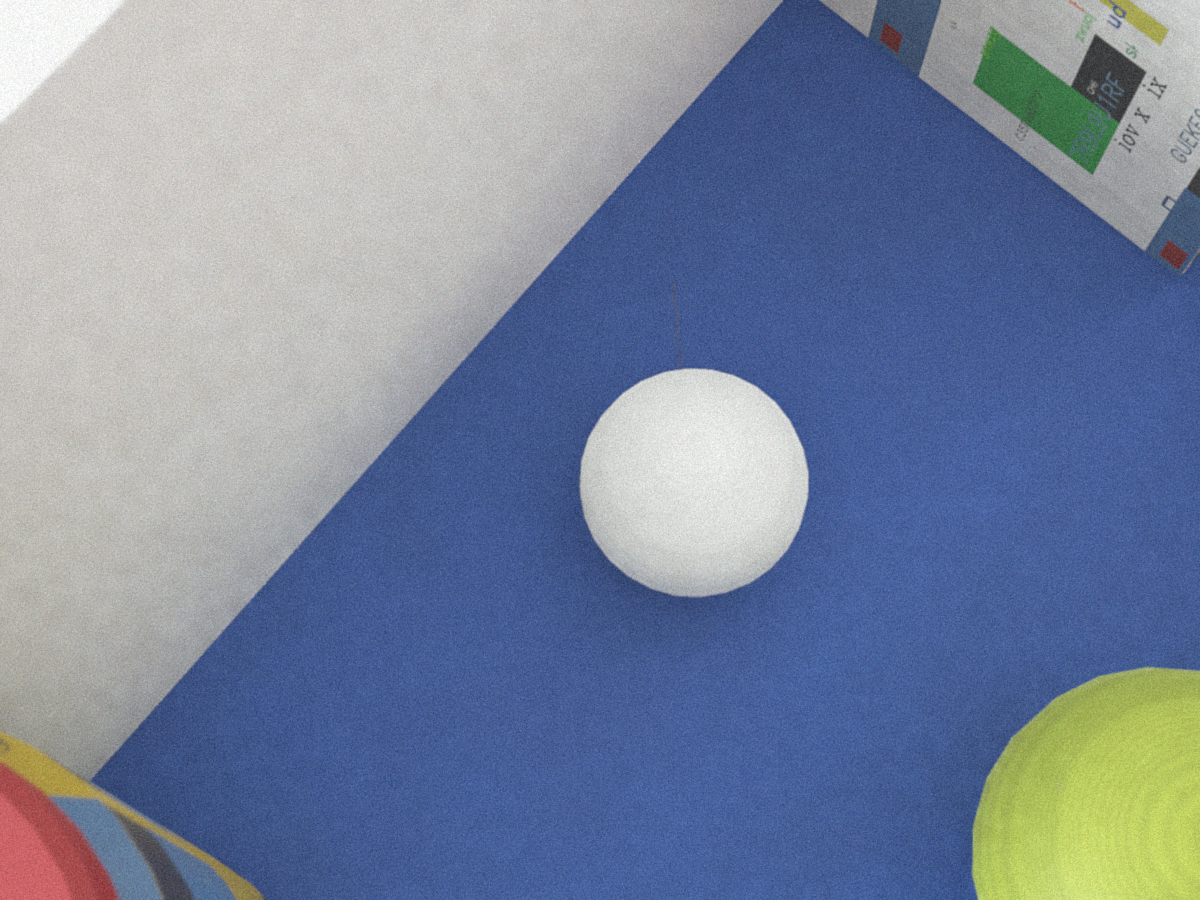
> Report the depth value at the ball near (694, 482). [metres]
Depth: 0.317 m.
> Report the depth value at pixel (1185, 731). [metres]
Depth: 0.289 m.
> Report the depth value at pixel (1023, 186). [metres]
Depth: 0.377 m.
> Report the depth value at pixel (146, 659). [metres]
Depth: 0.325 m.
> Report the depth value at pixel (553, 242). [metres]
Depth: 0.366 m.
> Report the depth value at pixel (287, 355). [metres]
Depth: 0.292 m.
> What depth does the camera see pixel (637, 71) at (metres)?
I'd say 0.343 m.
> Does pixel (392, 239) fall at a range of less than 0.1 m from the camera? Write 1 for yes and 0 for no.
0
